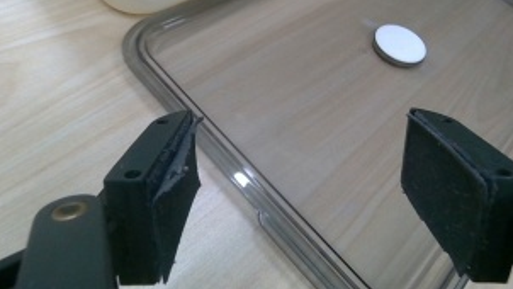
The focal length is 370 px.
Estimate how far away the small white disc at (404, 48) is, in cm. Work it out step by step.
Physical size ≈ 3.6 cm
Edges: (375, 34), (423, 58)
Size in the image = sqrt((423 - 375)^2 + (58 - 34)^2) = 54 px
Distance from the camera = focal length * physical size / size in the image = 370 * 3.6 / 54 = 24.7 cm
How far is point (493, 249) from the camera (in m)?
0.071
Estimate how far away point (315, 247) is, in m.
0.162
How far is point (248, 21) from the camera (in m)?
0.239
